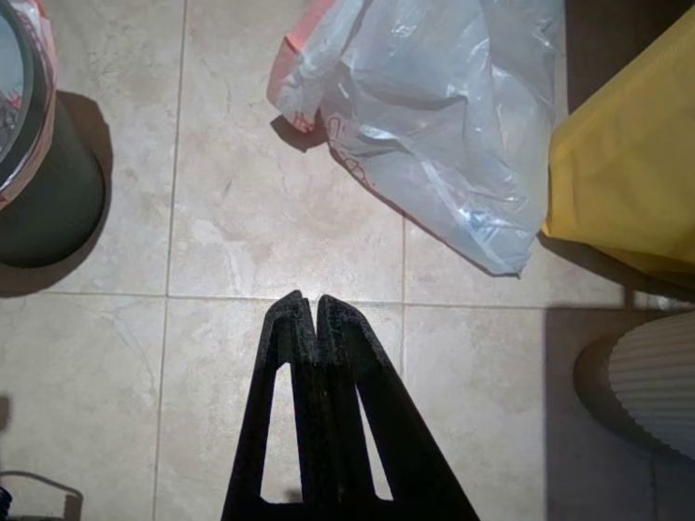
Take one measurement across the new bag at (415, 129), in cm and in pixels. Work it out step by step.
True size: about 30.2 cm
Edges: (288, 121), (550, 139)
Apparent size = sqrt((550 - 288)^2 + (139 - 121)^2) = 263 px
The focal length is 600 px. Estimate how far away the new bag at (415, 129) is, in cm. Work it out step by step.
Distance = focal length * true size / apparent size = 600 * 30.2 / 263 = 68.9 cm
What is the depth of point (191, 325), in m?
0.774
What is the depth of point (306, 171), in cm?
78.8
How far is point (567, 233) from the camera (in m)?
0.696
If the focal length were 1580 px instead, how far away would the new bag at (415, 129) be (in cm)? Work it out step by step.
Distance = focal length * true size / apparent size = 1580 * 30.2 / 263 = 181.4 cm
